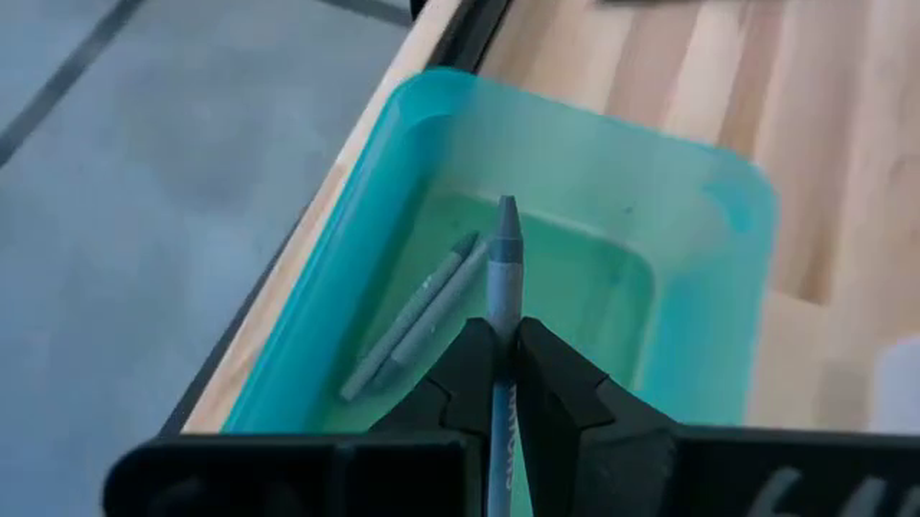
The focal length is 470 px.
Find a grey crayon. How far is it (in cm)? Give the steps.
Location: (420, 300)
Edge pixels: (343, 398), (474, 231)
Size in pixels = √((474 − 343)² + (398 − 231)²) = 212 px
Physical size ≈ 9.5 cm
Depth = focal length × physical size ÷ size in pixels = 470 × 9.5 ÷ 212 = 21.1 cm
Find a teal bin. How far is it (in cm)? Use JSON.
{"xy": [647, 206], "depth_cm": 19.8}
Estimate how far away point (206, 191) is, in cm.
97.0
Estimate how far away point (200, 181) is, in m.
0.979
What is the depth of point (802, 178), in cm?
23.4
